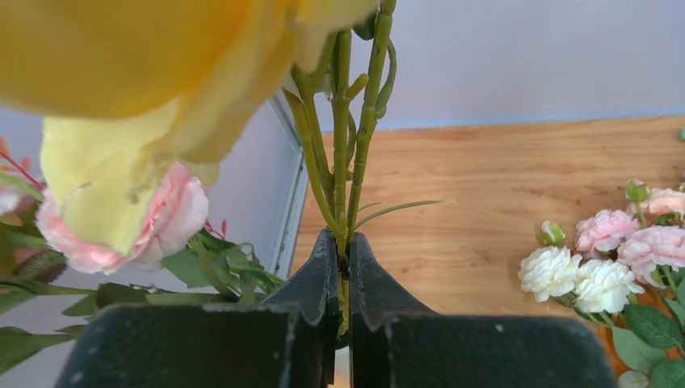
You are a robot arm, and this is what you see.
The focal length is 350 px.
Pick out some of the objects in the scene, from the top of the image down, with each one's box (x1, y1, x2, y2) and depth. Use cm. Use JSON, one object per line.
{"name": "pink artificial flower", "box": [36, 163, 208, 274], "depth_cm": 16.8}
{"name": "white artificial flower", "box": [0, 186, 24, 216], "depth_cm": 16.6}
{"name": "pink artificial flower", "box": [627, 188, 685, 215], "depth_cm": 42.2}
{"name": "pink artificial flower", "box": [575, 209, 640, 259], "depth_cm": 42.2}
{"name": "white artificial flower", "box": [540, 221, 565, 245], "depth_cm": 46.0}
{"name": "pink artificial flower", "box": [617, 226, 685, 287], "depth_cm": 38.0}
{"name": "white artificial flower", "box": [518, 247, 582, 302], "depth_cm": 41.1}
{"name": "white artificial flower", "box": [574, 259, 645, 314], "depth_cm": 39.0}

